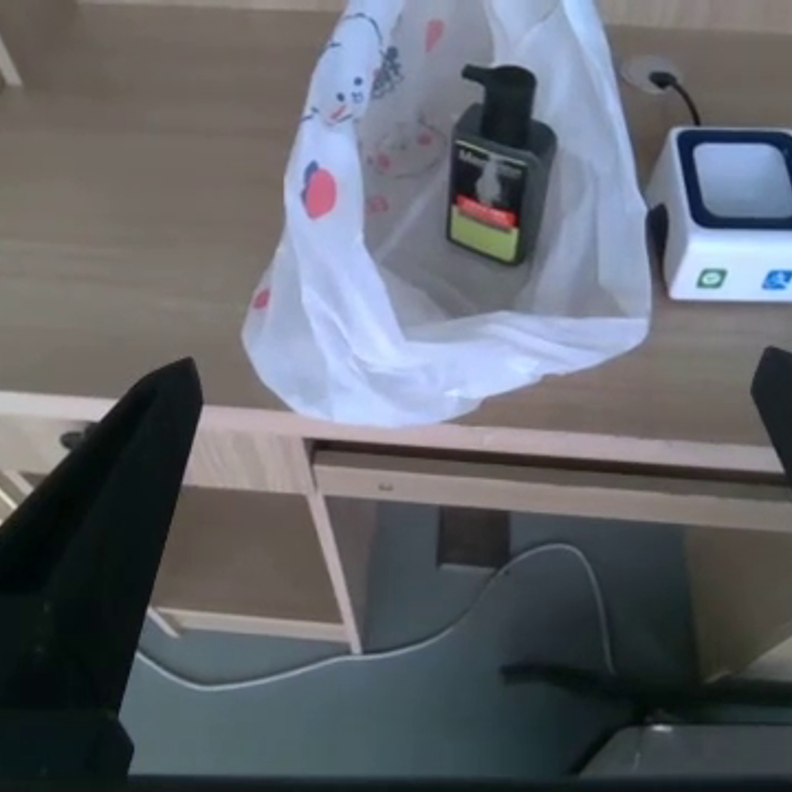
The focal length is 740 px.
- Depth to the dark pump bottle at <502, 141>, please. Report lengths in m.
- about 0.459 m
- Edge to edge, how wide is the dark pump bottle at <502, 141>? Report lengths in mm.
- about 63 mm
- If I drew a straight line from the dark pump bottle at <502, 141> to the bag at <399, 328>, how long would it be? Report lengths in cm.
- about 17.5 cm
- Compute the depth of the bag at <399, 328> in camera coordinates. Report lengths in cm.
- about 36.0 cm
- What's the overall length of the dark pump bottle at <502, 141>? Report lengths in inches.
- about 5.1 in
